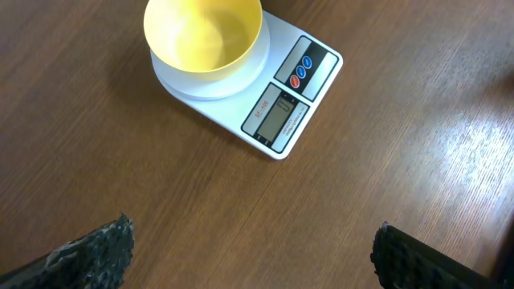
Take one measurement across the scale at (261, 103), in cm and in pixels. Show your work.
Physical span ~ 15.1 cm
Opposite edges: (210, 118), (273, 16)
Span in the image = sqrt((273 - 210)**2 + (118 - 16)**2) = 120 px
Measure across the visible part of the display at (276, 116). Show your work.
Physical span ~ 5.0 cm
Opposite edges: (264, 136), (287, 101)
Span in the image = sqrt((287 - 264)**2 + (136 - 101)**2) = 42 px
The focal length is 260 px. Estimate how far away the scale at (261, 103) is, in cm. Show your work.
Distance = focal length * physical span / span in the image = 260 * 15.1 / 120 = 32.7 cm
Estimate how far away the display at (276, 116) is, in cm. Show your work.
Distance = focal length * physical span / span in the image = 260 * 5.0 / 42 = 31.0 cm
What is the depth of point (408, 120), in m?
0.314
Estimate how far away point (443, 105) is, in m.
0.316
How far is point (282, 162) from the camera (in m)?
0.310
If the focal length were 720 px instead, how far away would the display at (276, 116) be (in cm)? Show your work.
Distance = focal length * physical span / span in the image = 720 * 5.0 / 42 = 85.7 cm
